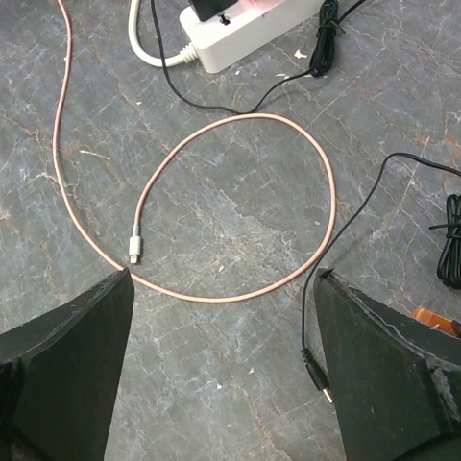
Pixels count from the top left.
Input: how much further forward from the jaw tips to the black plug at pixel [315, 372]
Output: 1.3 centimetres.
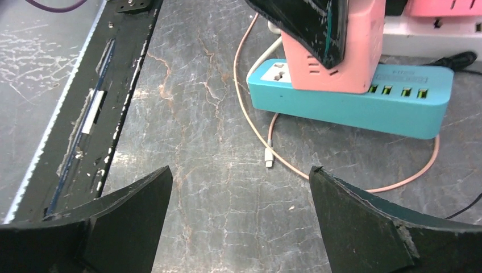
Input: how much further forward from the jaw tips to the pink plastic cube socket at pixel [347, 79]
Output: 5.9 centimetres.
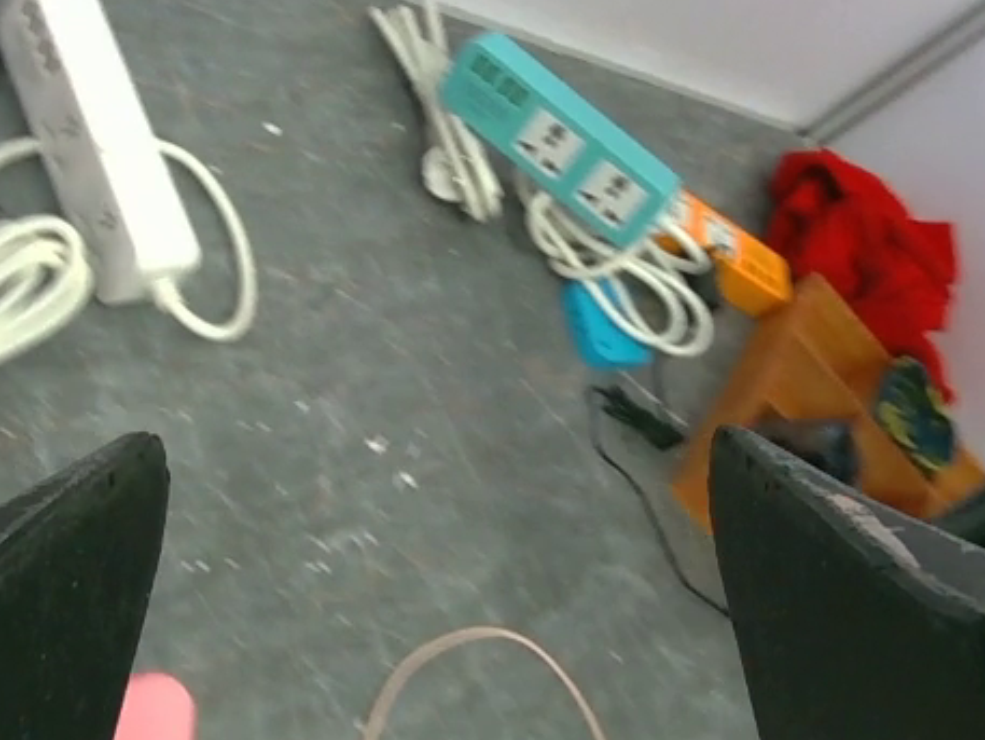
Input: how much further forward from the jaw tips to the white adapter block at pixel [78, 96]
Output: 27.3 centimetres.
